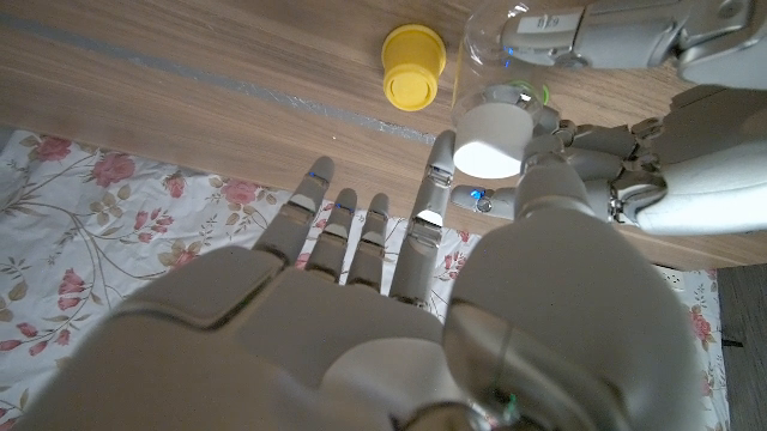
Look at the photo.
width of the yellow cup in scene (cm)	5
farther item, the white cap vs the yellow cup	yellow cup
